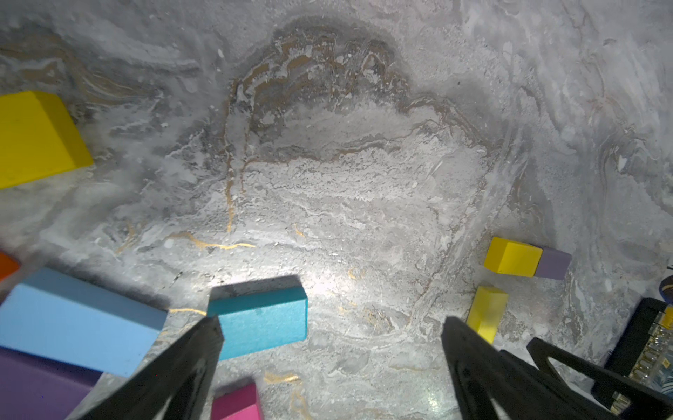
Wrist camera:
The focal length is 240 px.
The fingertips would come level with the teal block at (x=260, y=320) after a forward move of 34 mm.
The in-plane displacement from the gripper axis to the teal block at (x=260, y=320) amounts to 43 mm left and 38 mm down.
